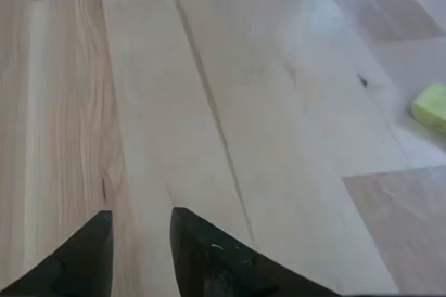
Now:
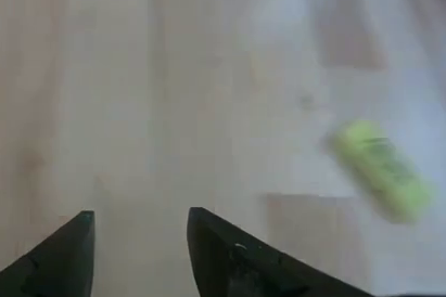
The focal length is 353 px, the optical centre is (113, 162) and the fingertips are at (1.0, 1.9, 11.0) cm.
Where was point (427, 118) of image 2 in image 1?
out of view
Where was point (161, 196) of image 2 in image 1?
[234, 194]
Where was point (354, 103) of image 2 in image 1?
[419, 72]
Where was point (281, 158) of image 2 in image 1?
[352, 139]
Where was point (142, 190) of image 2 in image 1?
[214, 190]
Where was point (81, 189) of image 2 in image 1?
[157, 197]
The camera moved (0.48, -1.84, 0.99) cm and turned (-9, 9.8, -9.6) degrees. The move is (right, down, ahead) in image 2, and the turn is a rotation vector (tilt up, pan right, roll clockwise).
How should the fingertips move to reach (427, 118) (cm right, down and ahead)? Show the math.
Same point in image 1: out of view, so can't triangulate
Estimated depth ≈ 18.5 cm
Right of the camera ≈ 16.7 cm
Down from the camera ≈ -2.3 cm
Offset = (right, down, depth) - fingertips = (16.7, -2.3, 18.5) - (1.0, 1.9, 11.0) = (15.7, -4.2, 7.5) cm
If I closed now, would that point be between the fingertips? no
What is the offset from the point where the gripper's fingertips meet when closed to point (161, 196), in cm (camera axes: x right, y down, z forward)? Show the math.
Same point in image 1: (234, 194)
Lens distortion: small
With the camera's turn undone = (234, 194) rotated by (9, -9.8, 9.6) degrees = (167, 152)
Disparity in y = 152 - 196 = -44 px
Pixels from centre = 152 - 162 = -10 px
Depth = (focal length × move down - pixels from centre × move ahead) / disparity = (353 × (-1.84) - (-10) × 0.99) / (-44) = (-649.52 - (-9.9)) / (-44) = -639.62 / (-44) = 14.5 cm
Right of the camera = (x - centre x) × depth / focal length = (161 - 113) × 14.5 / 353 = 2.0 cm
Down from the camera = (y - centre y) × depth / focal length = (196 - 162) × 14.5 / 353 = 1.4 cm
Offset = (right, down, depth) - fingertips = (2.0, 1.4, 14.5) - (1.0, 1.9, 11.0) = (1.0, -0.5, 3.5) cm
If I closed now, would that point be between the fingertips? no
